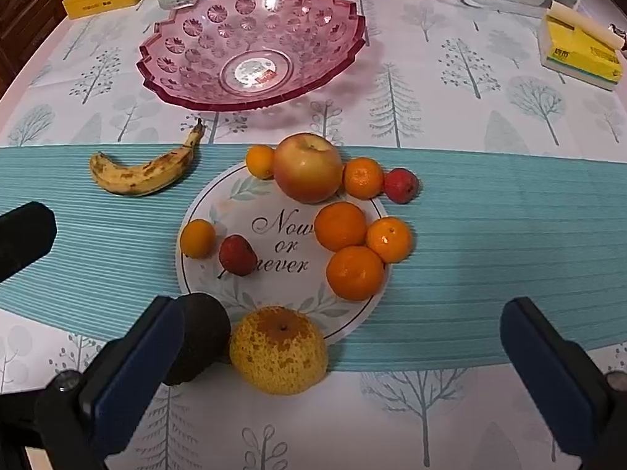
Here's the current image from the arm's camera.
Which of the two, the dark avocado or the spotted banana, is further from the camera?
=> The spotted banana.
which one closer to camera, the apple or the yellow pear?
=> Should be the yellow pear.
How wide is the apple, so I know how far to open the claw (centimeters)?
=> Around 6.4 cm across.
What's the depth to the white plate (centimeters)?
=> Somewhere near 33.9 cm.
